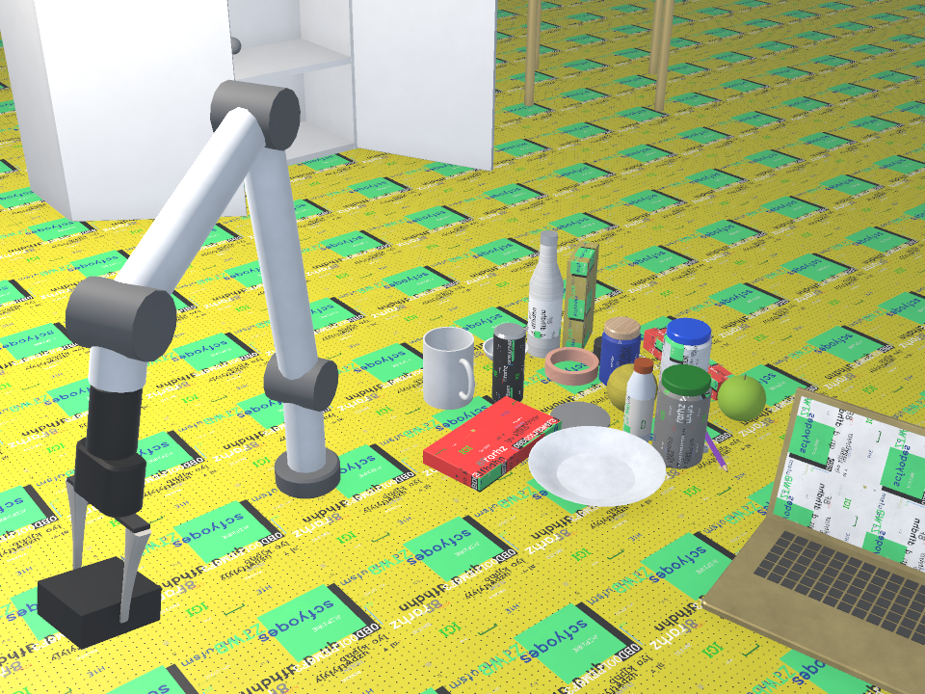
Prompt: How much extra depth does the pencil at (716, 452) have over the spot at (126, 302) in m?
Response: 0.65 m.

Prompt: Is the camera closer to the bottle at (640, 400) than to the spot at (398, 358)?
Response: Yep.

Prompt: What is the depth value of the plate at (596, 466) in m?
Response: 1.74 m.

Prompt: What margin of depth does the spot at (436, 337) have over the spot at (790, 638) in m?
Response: 0.49 m.

